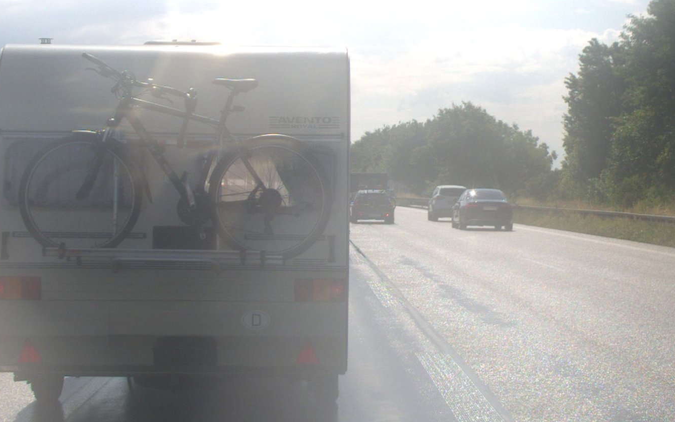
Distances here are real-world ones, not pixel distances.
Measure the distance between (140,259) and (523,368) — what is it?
18.2ft

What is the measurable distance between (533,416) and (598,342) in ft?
18.6

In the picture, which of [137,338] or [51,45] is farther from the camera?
[51,45]

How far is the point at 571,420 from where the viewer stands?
444 inches

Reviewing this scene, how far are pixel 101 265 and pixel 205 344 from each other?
32.1 inches

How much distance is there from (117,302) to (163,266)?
1.76 ft

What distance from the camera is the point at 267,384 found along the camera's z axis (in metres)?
10.5

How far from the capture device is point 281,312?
9.99m

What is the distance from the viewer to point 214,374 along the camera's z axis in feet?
33.2

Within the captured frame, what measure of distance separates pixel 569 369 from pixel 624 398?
2.04m

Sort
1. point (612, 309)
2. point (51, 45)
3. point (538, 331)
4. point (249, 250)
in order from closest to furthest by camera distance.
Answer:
point (249, 250), point (51, 45), point (538, 331), point (612, 309)

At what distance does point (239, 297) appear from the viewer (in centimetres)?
999

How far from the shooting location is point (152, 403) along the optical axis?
9.85 metres

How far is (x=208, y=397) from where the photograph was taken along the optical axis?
34.5ft

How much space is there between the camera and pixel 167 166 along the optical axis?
9999 mm

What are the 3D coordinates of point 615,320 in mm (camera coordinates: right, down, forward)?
(3174, 1244, 19736)

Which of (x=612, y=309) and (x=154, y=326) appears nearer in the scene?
(x=154, y=326)

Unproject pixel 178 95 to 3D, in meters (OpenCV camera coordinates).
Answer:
(-0.91, -0.66, 9.85)

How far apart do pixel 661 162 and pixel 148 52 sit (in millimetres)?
63490

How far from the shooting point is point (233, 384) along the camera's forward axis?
1038cm

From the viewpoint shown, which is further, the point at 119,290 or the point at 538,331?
the point at 538,331

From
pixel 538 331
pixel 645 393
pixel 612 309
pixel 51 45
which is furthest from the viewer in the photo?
pixel 612 309

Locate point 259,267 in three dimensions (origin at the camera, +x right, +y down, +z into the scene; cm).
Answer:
(-44, 31, 963)
